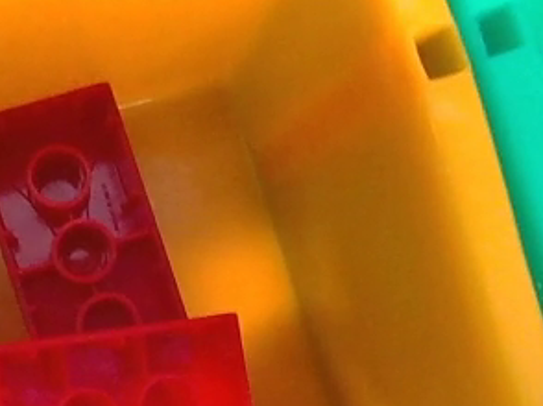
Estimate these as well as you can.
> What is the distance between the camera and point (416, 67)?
0.111 metres.
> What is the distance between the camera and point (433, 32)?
0.113 metres.
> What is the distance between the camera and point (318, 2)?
0.128 metres.
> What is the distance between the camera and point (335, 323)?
0.160 metres.
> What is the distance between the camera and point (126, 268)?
0.147 metres.
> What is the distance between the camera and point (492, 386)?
0.111 metres.
